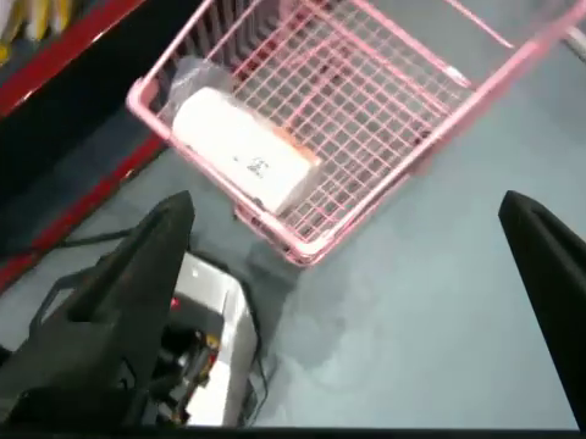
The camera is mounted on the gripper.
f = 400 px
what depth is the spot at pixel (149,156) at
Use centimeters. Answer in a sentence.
The camera is separated from the spot at pixel (149,156) by 118.3 centimeters.

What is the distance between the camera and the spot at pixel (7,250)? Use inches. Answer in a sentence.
The spot at pixel (7,250) has a depth from the camera of 44.3 inches.

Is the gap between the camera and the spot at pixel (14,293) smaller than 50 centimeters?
No

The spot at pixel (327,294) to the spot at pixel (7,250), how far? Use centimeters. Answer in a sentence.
The actual distance between the spot at pixel (327,294) and the spot at pixel (7,250) is close to 88.8 centimeters.

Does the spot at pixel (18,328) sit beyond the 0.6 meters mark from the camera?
Yes

